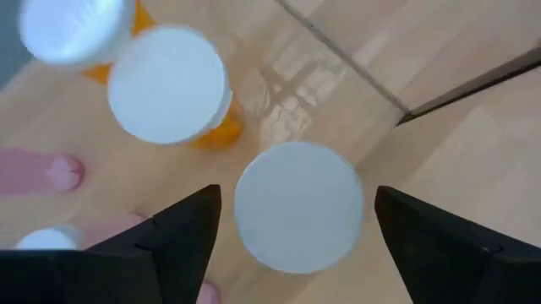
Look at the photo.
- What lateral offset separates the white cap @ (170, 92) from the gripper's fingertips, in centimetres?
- 4.8 centimetres left.
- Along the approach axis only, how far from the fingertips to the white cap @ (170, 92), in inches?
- 0.3 inches.
